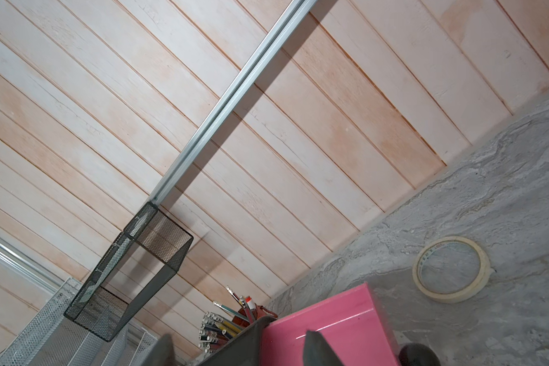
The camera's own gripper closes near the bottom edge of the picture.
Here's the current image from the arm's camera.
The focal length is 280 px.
how far ahead along the gripper direction is the pink drawer seen at x=362, y=350
Give it in cm. Digits only.
12.4
How far does the hand need to go straight ahead to be even with the tape roll seen at x=451, y=269? Give it in cm. Digits only.
24.1
is the gripper right of the tape roll seen at x=451, y=269
(yes/no)
No.
I need to line up with the pink drawer seen at x=362, y=350. How far sideways? Give it in cm. Digits only. Count right as positive.
12.1
In this wrist-cam shot, should you move up or down to point straight at the pink drawer seen at x=362, y=350?
down
